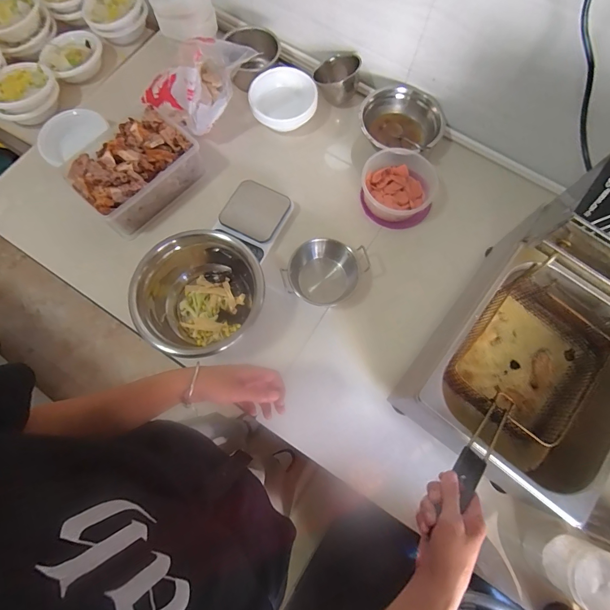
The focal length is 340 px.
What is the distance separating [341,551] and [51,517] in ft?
1.62

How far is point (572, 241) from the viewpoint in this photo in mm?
506

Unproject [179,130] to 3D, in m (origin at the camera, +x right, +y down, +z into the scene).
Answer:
(-0.265, -0.367, 0.706)

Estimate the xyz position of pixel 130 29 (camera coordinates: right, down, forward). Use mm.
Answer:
(-445, -703, 854)

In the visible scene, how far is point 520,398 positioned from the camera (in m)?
0.56

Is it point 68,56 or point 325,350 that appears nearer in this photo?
point 325,350

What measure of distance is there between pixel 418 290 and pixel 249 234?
0.37 metres

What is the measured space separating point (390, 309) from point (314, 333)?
165 millimetres

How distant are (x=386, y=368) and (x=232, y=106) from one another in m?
0.72

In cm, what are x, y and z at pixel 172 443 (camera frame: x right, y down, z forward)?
(-17.1, 17.8, 43.2)

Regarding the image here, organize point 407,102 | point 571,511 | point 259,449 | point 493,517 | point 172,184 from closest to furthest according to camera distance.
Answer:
point 571,511 → point 493,517 → point 172,184 → point 407,102 → point 259,449

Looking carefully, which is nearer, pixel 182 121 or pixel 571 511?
pixel 571 511

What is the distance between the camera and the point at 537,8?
0.54 metres

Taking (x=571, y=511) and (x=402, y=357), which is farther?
(x=402, y=357)

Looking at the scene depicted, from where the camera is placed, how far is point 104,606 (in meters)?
0.20

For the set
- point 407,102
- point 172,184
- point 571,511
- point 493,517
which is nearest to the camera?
point 571,511

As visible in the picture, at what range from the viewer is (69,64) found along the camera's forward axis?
841 millimetres

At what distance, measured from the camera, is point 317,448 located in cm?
61.5

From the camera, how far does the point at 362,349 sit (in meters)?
0.66

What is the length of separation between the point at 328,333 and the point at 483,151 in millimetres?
560

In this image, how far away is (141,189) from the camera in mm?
656

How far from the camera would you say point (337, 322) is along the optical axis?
0.68 metres

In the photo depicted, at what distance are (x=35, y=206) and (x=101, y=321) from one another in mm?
796
